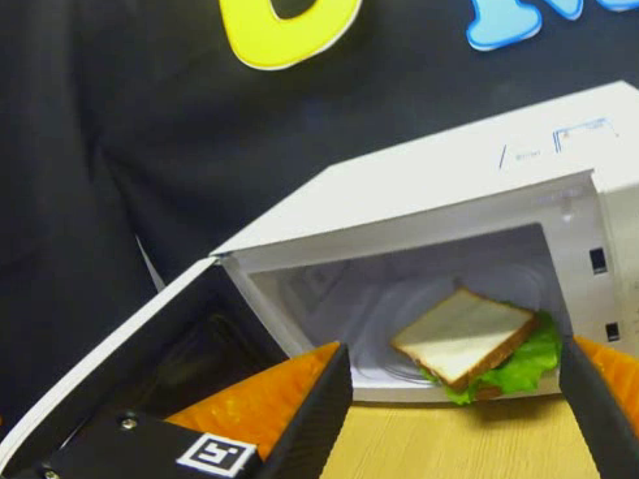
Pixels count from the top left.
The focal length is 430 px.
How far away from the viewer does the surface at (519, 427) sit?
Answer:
29.8 cm.
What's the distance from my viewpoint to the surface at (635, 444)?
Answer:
6.6 cm.
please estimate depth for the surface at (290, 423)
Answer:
10.7 cm.
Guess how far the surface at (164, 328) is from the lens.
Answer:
28.9 cm.
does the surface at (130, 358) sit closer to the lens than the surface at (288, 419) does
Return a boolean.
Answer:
False
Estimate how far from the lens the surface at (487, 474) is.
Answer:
27.0 cm.
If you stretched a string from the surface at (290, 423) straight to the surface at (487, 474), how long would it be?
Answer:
26.2 cm.
